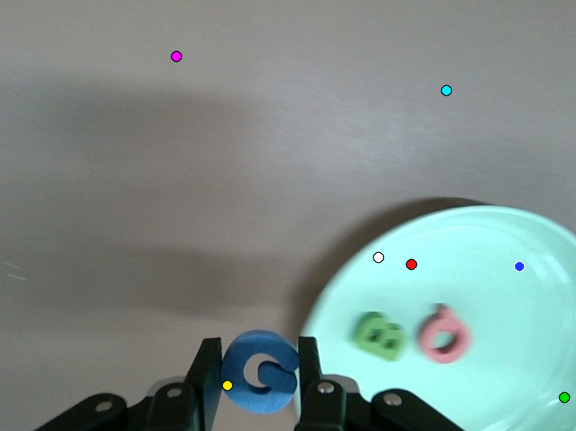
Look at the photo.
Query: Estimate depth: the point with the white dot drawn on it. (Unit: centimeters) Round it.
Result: 23
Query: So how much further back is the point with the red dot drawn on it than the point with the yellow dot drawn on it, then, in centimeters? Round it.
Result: 9
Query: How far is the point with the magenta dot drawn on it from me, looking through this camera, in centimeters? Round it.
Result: 20
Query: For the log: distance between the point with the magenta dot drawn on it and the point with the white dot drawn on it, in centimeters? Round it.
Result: 16
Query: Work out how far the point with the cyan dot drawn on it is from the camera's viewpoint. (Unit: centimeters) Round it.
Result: 22
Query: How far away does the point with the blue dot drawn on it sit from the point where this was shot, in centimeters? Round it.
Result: 24
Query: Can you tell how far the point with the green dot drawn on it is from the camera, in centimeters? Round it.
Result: 25
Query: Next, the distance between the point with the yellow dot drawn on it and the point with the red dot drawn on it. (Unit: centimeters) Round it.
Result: 14
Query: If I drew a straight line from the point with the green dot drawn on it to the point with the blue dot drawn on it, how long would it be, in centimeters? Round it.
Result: 10
